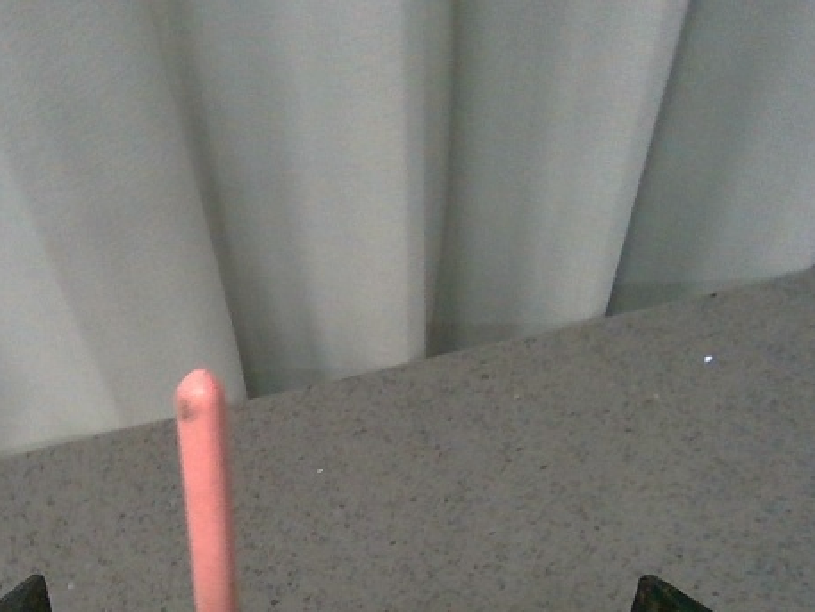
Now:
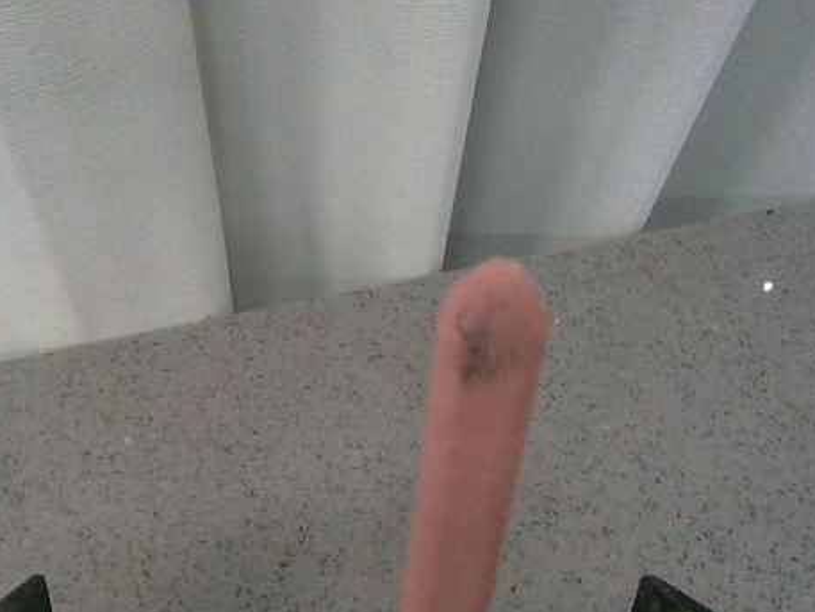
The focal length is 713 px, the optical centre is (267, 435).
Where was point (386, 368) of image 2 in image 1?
[367, 440]
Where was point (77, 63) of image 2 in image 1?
[106, 223]
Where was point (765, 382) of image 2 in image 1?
[700, 442]
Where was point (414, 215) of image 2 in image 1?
[389, 313]
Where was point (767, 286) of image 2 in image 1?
[707, 359]
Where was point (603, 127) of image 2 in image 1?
[548, 234]
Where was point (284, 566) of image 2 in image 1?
[274, 603]
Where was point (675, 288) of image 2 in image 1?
[623, 364]
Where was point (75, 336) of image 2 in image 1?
[116, 422]
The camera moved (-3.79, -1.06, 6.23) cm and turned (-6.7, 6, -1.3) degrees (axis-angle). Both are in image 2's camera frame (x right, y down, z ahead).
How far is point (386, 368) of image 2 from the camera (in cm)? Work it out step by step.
Match in image 1: (367, 440)
Lens distortion: small
Without the rotation = (367, 440) rotated by (6.7, -6, 1.3) degrees = (293, 358)
Parallax in x = 293 - 386 = -93 px
Pixels from centre = 293 - 267 = 26 px
Depth = (focal length · move right - pixels from centre · move ahead) / parallax = (713 · (-3.79) - 26 · 6.23) / (-93) = (-2702.27 - 161.98) / (-93) = -2864.25 / (-93) = 30.8 cm
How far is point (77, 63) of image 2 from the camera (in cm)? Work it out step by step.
Match in image 1: (106, 223)
Lens distortion: small
Without the rotation = (106, 223) rotated by (6.7, -6, 1.3) degrees = (22, 115)
Parallax in x = 22 - 77 = -55 px
Pixels from centre = 22 - 267 = -245 px
Depth = (focal length · move right - pixels from centre · move ahead) / parallax = (713 · (-3.79) - (-245) · 6.23) / (-55) = (-2702.27 - (-1526.35)) / (-55) = -1175.92 / (-55) = 21.4 cm
